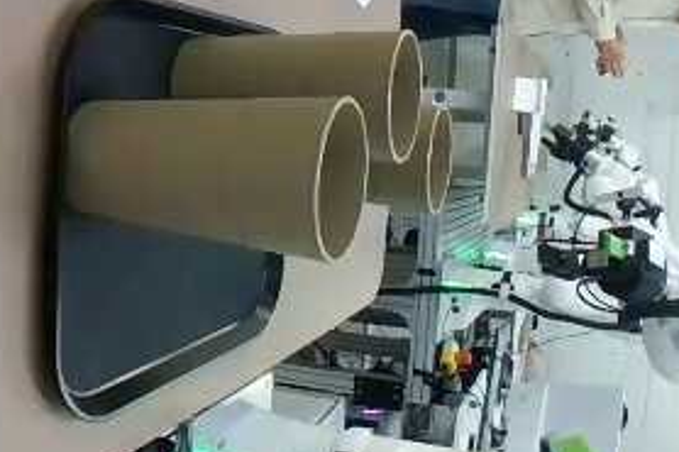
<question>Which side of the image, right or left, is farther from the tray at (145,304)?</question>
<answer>right</answer>
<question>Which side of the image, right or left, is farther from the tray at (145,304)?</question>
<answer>right</answer>
